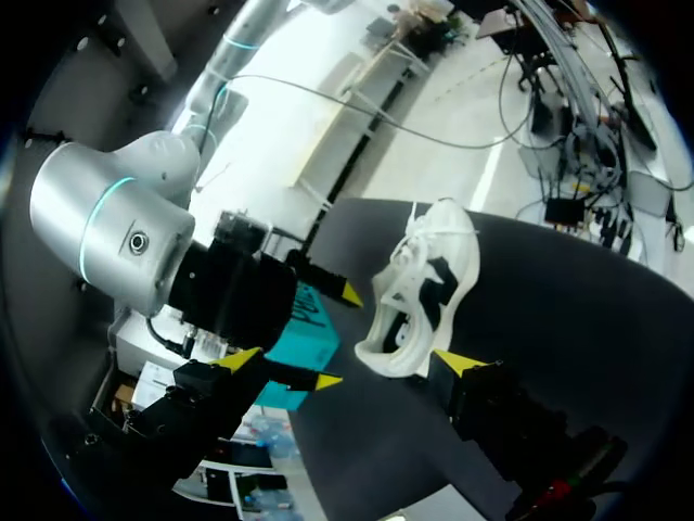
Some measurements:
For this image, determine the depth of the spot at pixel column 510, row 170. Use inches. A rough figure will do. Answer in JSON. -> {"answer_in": 41}
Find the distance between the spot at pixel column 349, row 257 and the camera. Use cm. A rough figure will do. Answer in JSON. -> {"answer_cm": 65}
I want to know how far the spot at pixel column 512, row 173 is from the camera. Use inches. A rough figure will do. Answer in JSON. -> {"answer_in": 40}
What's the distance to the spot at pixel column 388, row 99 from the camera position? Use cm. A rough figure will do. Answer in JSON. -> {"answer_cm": 300}
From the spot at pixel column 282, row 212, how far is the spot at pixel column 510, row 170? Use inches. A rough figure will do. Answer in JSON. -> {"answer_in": 107}
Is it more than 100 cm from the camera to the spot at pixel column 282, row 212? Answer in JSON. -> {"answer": true}
